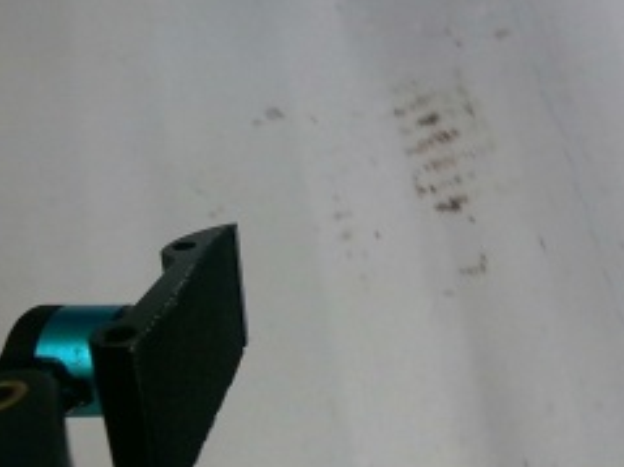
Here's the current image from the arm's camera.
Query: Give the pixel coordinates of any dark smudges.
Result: (437, 147)
